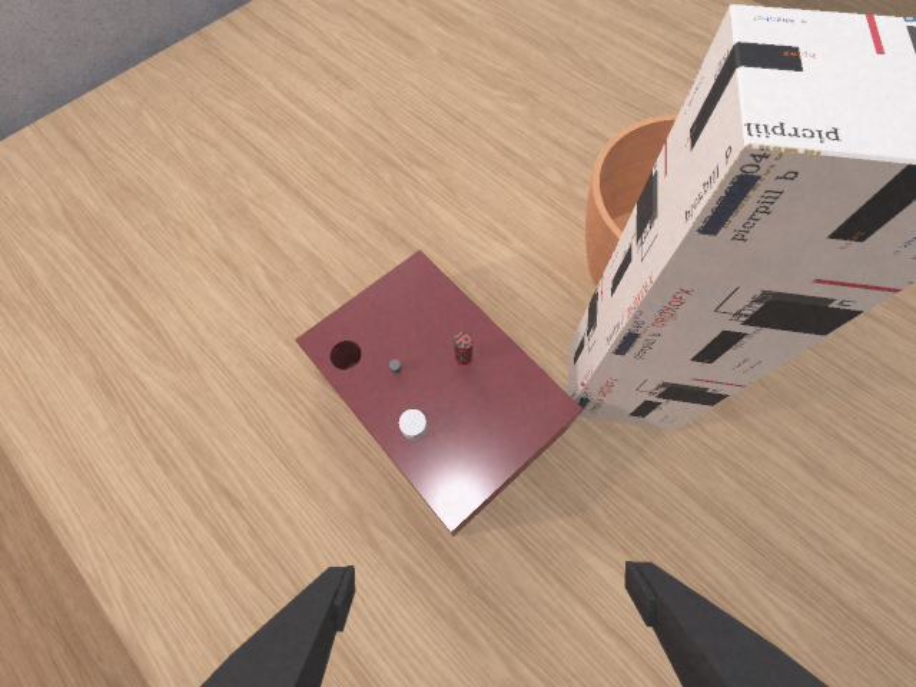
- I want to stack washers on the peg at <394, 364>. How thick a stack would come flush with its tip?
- 8mm
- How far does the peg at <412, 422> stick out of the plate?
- 11mm
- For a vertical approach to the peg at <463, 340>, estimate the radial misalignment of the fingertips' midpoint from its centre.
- 124mm
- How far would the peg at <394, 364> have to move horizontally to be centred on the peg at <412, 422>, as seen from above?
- 40mm
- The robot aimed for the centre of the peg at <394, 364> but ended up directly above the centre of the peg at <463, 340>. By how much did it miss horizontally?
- 44mm
